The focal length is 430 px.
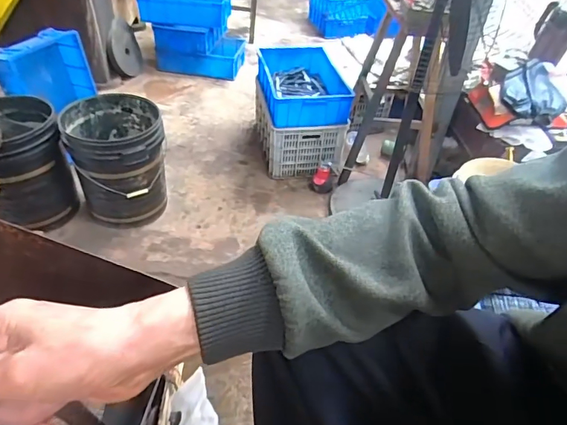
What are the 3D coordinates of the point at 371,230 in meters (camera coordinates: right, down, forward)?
(0.066, 0.014, 0.320)

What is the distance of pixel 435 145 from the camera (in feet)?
6.722

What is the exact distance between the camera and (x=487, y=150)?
5.751 feet

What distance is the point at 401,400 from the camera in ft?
1.202

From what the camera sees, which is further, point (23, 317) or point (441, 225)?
point (441, 225)

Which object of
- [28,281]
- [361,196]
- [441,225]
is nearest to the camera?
[441,225]

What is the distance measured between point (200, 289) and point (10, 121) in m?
1.855

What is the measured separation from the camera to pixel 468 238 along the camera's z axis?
0.972 ft

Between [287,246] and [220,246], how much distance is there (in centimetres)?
147.1

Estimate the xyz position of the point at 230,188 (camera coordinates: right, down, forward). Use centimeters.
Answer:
(-25.5, -11.7, 205.5)

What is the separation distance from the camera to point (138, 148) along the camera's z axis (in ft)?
5.104

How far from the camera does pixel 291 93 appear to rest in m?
2.160

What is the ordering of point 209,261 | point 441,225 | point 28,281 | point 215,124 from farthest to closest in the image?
point 215,124, point 209,261, point 28,281, point 441,225

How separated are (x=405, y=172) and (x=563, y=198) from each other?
1.970 meters

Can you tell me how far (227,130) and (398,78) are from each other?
980 mm

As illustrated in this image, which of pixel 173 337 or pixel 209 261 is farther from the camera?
pixel 209 261

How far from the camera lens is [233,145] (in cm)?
235.2

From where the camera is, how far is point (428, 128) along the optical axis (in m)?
1.946

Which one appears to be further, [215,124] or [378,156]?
[215,124]

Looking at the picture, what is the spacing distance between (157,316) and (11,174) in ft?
5.165

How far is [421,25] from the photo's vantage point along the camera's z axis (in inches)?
60.03

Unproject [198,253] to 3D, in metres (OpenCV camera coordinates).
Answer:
(-0.335, 0.164, 1.697)

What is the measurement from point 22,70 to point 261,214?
119.3cm
